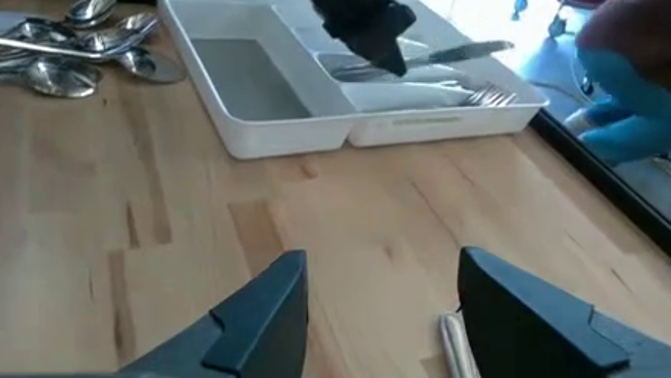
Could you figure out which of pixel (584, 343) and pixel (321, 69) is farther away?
pixel (321, 69)
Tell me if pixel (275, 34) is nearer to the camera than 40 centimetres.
nope
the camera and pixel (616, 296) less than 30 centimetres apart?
nope
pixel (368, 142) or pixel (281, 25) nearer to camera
pixel (368, 142)
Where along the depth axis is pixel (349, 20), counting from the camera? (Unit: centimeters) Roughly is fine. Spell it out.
forty-four centimetres
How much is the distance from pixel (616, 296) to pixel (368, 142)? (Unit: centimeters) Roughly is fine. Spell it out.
twenty-six centimetres
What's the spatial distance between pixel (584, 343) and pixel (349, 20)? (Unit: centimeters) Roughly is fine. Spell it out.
forty-two centimetres
